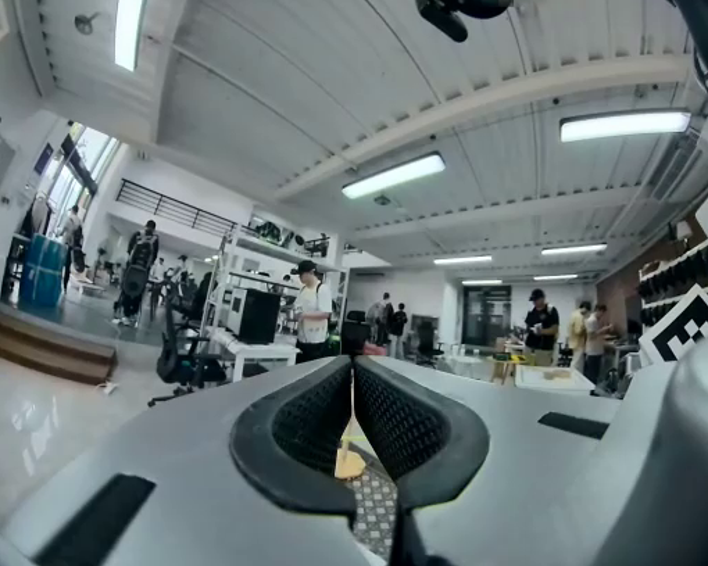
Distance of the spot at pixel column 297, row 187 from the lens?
2.682m
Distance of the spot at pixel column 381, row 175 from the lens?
1.947m
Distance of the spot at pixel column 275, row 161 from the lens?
2.363m
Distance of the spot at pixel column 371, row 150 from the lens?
1.808m
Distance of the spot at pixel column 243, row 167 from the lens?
2.497m
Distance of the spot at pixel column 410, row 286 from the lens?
5.929m
